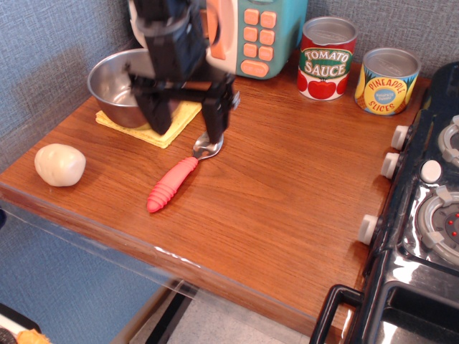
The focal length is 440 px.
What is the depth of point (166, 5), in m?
0.302
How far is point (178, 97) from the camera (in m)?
0.368
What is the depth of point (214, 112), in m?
0.352
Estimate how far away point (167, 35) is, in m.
0.312
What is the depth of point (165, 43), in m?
0.324
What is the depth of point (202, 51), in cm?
36.2
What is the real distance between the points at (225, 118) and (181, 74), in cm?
6.3
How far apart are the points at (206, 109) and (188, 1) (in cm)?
8.3
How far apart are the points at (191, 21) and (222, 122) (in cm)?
9.1
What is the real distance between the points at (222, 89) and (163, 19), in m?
0.071
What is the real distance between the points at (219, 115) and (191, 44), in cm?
6.0
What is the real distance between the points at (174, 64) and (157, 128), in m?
0.078
